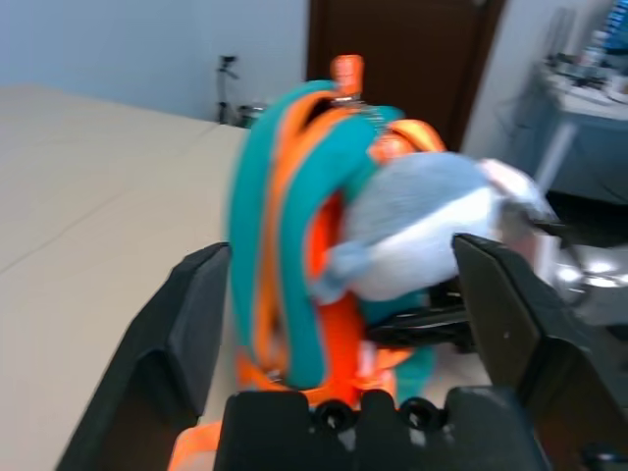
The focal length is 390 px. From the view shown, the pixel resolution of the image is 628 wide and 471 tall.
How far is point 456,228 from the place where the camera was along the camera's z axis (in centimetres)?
17.8

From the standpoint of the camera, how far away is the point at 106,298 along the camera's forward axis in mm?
406

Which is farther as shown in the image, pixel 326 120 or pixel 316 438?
pixel 326 120

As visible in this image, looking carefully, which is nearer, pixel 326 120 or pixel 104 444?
pixel 104 444

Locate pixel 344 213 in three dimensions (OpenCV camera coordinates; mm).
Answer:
(17, -13, 209)

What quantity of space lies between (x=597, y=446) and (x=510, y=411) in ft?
0.05

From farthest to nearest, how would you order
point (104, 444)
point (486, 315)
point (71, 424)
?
1. point (71, 424)
2. point (486, 315)
3. point (104, 444)

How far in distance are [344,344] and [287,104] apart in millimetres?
156

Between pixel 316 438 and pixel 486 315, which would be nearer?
pixel 316 438

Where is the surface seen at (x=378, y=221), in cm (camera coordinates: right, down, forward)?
(3.0, -0.8, 18.3)

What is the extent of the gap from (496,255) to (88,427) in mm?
95

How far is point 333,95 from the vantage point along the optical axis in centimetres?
23.8

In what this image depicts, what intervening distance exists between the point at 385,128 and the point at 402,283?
99mm

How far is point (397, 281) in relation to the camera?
0.18 meters

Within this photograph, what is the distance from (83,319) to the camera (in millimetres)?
384

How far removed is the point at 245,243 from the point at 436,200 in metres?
0.11

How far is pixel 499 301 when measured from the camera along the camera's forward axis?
93mm

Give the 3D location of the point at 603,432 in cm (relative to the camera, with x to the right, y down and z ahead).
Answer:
(4.9, 3.3, 6.5)

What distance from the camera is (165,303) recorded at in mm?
87

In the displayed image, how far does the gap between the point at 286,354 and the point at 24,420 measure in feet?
0.78

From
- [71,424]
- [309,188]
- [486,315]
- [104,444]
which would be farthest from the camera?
[71,424]

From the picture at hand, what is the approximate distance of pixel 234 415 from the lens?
67 mm

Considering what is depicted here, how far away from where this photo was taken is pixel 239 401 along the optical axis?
7.0 centimetres
